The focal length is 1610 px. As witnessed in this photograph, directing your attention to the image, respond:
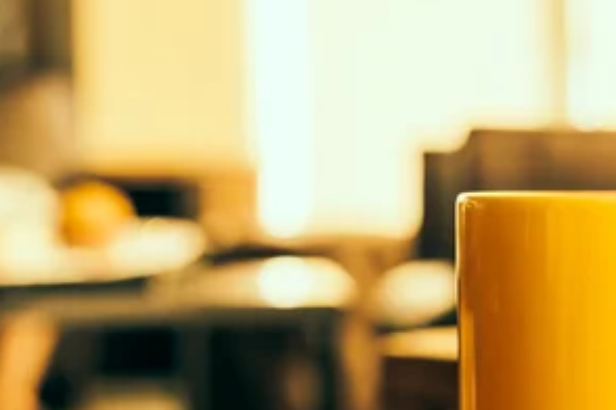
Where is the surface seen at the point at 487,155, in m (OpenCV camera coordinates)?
(0.16, -0.04, 1.43)

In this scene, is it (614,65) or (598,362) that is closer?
(598,362)

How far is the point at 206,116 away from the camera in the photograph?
16.0 feet

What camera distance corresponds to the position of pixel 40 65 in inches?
192

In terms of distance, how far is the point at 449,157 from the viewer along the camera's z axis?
1527 mm

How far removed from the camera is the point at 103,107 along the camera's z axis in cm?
490

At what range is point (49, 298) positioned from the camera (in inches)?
105

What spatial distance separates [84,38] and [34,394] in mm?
1396

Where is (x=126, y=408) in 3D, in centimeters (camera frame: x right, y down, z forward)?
(-45, 51, 402)

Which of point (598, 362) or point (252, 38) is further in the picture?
point (252, 38)

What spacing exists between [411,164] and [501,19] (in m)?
0.52

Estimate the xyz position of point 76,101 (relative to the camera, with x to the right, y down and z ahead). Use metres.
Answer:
(-0.70, -0.31, 4.88)

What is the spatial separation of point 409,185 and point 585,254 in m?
4.32

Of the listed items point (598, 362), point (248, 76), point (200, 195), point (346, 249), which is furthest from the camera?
point (248, 76)

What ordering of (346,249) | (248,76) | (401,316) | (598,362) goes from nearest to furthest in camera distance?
(598,362)
(401,316)
(346,249)
(248,76)

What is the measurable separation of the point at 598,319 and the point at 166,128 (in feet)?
14.3

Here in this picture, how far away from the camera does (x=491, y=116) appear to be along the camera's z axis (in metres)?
4.92

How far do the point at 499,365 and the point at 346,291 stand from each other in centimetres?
224

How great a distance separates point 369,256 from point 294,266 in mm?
272

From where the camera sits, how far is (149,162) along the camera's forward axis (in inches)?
189

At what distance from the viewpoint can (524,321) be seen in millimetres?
553

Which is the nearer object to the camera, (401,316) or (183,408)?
(401,316)

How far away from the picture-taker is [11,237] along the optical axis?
305cm
